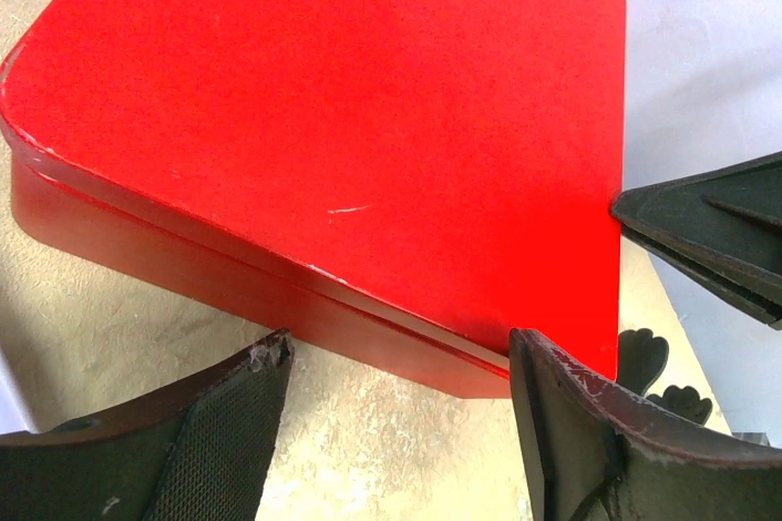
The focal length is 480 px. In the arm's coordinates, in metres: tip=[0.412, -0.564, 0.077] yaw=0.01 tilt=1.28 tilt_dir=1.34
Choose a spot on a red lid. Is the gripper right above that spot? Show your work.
Red lid: pixel (367, 135)
Going straight down, the gripper lands at: (409, 340)
Gap right in the picture: about -0.028 m
Gap up in the picture: about 0.054 m
Picture right, in the arm's axes = (cos(yaw), sin(yaw)) = (cos(0.01), sin(0.01)) = (1.000, 0.010)
Picture up, in the arm's axes = (-sin(yaw), cos(yaw)) = (-0.010, 1.000)
Move = gap right * picture right + gap up * picture up = -0.028 * (1.000, 0.010) + 0.054 * (-0.010, 1.000) = (-0.029, 0.054) m
Goal = tip + move = (0.412, -0.564) + (-0.029, 0.054) = (0.383, -0.510) m
Distance to move = sqrt((-0.029)^2 + 0.054^2) = 0.061 m
Lined up (within 0.02 m)? 0.061 >= 0.02, so no
